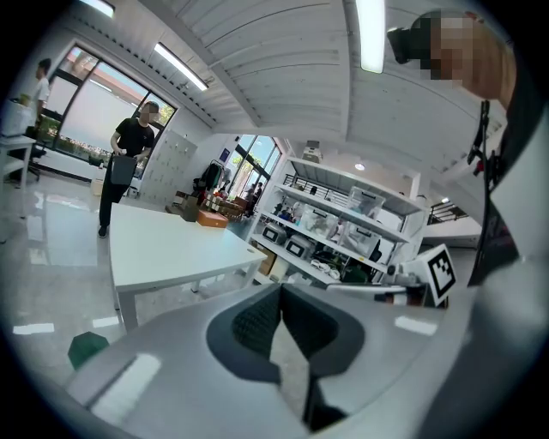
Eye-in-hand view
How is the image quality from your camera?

The room is brightly lit, but the view has strong fisheye distortion, dark corners and some softness.

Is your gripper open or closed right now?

Slightly open

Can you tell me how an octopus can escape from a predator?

An octopus can squirt a cloud of ink to hide itself while it swims away.

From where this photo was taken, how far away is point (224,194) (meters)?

4.05 m.

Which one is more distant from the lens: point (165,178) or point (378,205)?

Point (165,178).

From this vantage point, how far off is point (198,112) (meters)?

2.65 m.

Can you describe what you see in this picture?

A fisheye view over black gripper fingers shows a bright workshop-like room with a white table, shelves holding clear plastic boxes, and a few people, including one in dark clothes carrying a dark object.

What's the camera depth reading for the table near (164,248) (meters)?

0.39 m.

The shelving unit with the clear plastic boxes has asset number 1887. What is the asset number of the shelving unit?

1887

